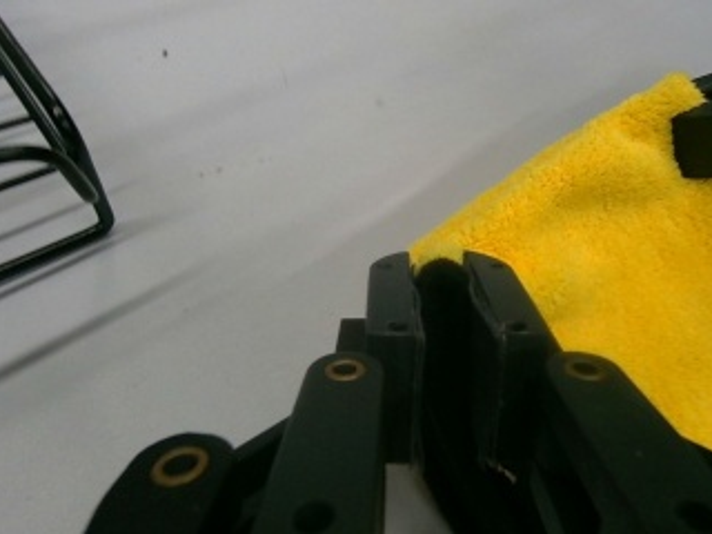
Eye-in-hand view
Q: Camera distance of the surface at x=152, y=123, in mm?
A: Close to 177 millimetres.
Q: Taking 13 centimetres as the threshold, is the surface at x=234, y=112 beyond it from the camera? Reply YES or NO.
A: YES
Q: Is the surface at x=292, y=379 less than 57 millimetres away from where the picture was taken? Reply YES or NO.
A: NO
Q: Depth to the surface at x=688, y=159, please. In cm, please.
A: About 14.3 centimetres.
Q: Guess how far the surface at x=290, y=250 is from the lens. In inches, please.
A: It's roughly 6.2 inches from the lens.
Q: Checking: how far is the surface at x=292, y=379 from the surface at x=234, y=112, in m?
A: Estimated: 0.106 metres.
